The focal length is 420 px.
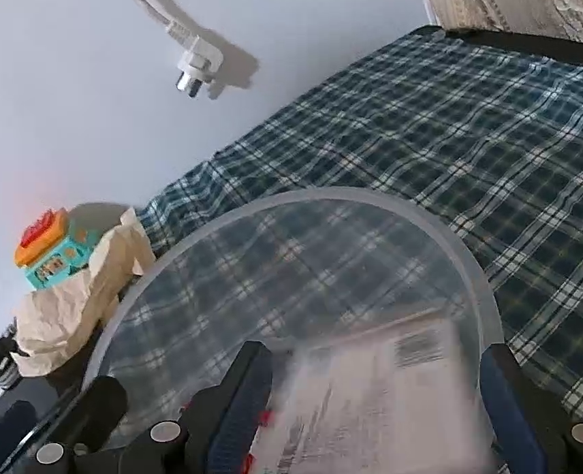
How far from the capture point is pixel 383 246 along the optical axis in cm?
23.9

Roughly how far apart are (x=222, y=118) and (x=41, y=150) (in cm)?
19.4

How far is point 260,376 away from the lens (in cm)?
10.8

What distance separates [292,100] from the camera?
456 millimetres

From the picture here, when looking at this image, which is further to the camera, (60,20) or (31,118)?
(31,118)

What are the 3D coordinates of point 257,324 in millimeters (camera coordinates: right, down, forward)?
(-21, 50, 240)

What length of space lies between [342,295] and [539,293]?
0.343 ft

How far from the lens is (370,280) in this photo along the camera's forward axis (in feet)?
0.744

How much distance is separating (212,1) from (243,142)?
0.152m

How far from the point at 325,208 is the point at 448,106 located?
158 millimetres

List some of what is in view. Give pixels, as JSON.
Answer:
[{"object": "clear bowl", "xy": [462, 270]}, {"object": "blurred white packet", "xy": [373, 433]}]

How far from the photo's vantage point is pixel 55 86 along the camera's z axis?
336 mm

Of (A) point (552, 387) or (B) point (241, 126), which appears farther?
(B) point (241, 126)

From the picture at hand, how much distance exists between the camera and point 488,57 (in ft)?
1.142

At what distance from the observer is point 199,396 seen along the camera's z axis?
0.297 feet

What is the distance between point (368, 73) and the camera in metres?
0.430

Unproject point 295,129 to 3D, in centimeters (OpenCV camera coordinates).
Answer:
(0.2, -10.5, 40.3)

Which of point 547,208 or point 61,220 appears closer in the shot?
point 547,208
